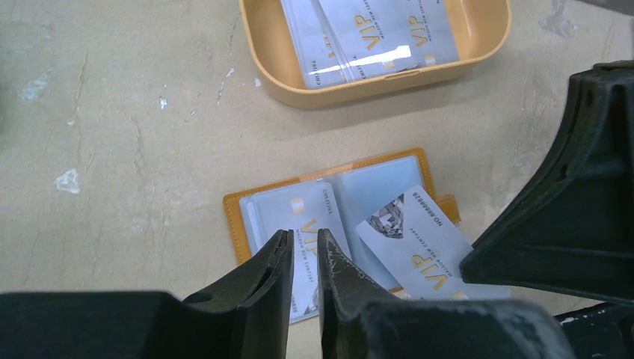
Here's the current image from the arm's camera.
Query: lateral offset of the thin pale card at (419, 244) from the gripper fingers?
Result: 2.6 in to the right.
Query: lateral offset of the tan tray at (478, 16) from the gripper fingers?
Result: 5.3 in to the right.
Query: Depth to the thin pale card at (419, 244), please.
Result: 7.7 in.
